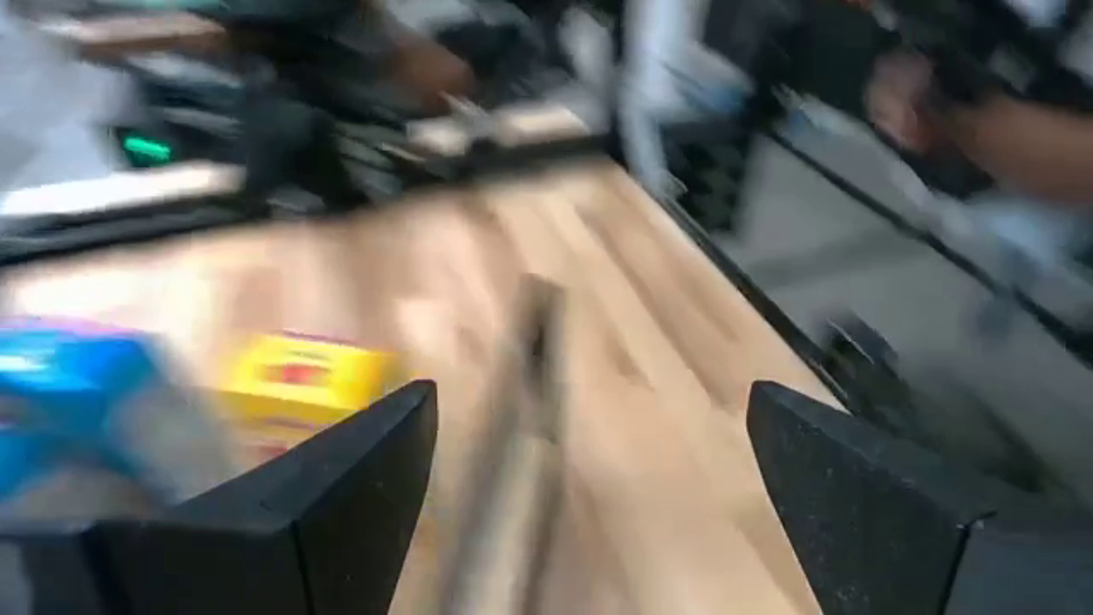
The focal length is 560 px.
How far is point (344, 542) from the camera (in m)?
0.07
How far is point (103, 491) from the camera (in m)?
0.26
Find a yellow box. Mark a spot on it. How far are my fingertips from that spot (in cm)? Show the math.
Where the fingertips would meet: at (601, 409), depth ≈ 11.0 cm
Yellow box: at (301, 381), depth ≈ 30.5 cm
Ahead = object depth − fingertip depth = 30.5 − 11.0 = 19.5 cm
Right of the fingertips ≈ -14.8 cm
Down from the fingertips ≈ 1.9 cm
Total distance = √(ahead² + right² + down²) = √(19.5² + (-14.8)² + 1.9²) = 24.6 cm
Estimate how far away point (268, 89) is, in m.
0.38
